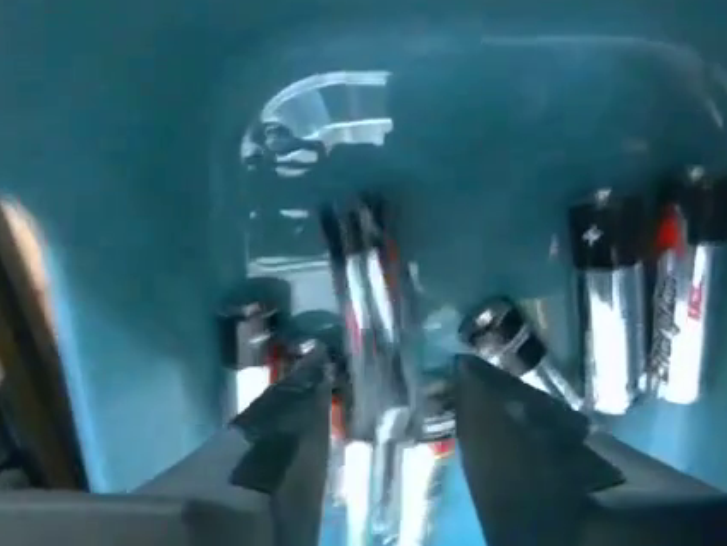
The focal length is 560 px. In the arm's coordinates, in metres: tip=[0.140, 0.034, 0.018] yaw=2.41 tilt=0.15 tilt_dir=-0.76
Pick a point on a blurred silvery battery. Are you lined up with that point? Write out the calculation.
Blurred silvery battery: at (380, 408)
Where the gripper would land: (405, 342)
Gap right in the picture ≈ -0.004 m
Gap up in the picture ≈ -0.016 m
Picture right, in the arm's axes = (cos(yaw), sin(yaw)) = (cos(2.41), sin(2.41)) = (-0.744, 0.668)
Picture up, in the arm's axes = (-sin(yaw), cos(yaw)) = (-0.668, -0.744)
Move = gap right × picture right + gap up × picture up = -0.004 × (-0.744, 0.668) + (-0.016) × (-0.668, -0.744) = (0.014, 0.009) m
Target = tip + move = (0.140, 0.034) + (0.014, 0.009) = (0.154, 0.043) m
Distance to move = √(0.014² + 0.009²) = 0.017 m
Lined up (within 0.02 m)? 0.017 < 0.02, so yes
